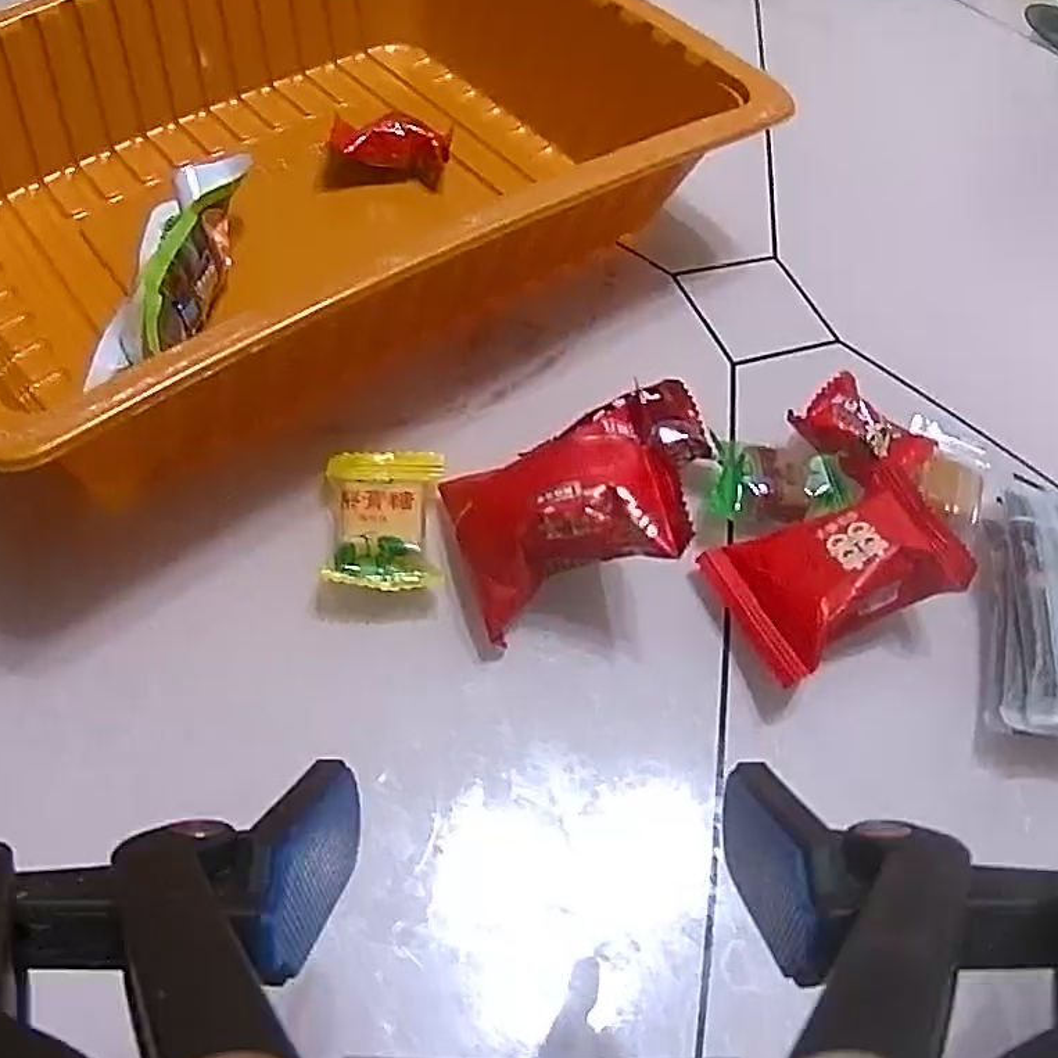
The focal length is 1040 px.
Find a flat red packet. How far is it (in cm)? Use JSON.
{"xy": [835, 562], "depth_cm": 26.5}
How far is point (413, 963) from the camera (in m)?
0.221
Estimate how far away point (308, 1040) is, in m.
0.208
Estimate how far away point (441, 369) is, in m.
0.322
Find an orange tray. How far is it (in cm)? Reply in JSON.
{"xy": [717, 131], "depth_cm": 30.3}
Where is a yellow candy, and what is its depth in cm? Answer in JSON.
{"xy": [380, 537], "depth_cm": 26.6}
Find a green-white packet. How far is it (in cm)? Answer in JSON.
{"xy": [183, 258], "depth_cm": 29.0}
